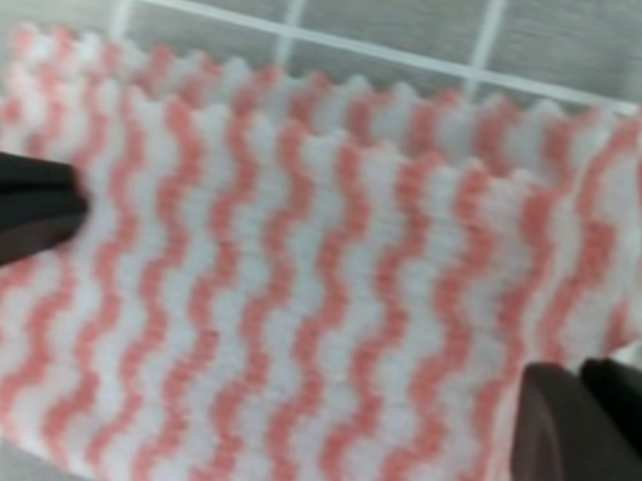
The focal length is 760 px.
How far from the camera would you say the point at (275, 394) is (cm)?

17.9

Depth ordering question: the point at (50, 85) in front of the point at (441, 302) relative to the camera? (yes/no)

No

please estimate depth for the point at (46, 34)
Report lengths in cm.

21.0

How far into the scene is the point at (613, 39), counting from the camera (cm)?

17.1

